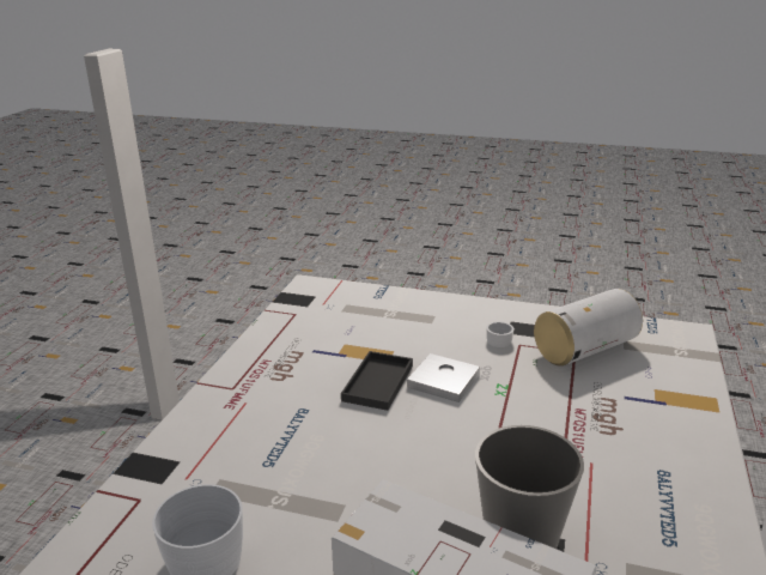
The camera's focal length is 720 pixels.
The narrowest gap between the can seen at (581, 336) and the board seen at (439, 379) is 8.4 centimeters.
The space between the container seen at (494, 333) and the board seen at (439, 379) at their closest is 6.6 centimeters.
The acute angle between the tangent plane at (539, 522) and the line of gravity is 8 deg.
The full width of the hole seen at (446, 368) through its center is 1.9 centimeters.
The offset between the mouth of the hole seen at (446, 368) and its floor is 0.4 centimeters.
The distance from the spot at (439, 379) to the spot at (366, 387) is 8.3 centimeters.
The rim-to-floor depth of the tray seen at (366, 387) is 0.8 centimeters.
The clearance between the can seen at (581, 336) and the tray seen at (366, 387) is 15.0 centimeters.
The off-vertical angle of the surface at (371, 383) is 90 deg.
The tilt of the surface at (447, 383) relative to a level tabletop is 2 deg.
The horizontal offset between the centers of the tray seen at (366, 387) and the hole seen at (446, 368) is 8.0 centimeters.
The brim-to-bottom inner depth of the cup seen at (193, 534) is 4.3 centimeters.
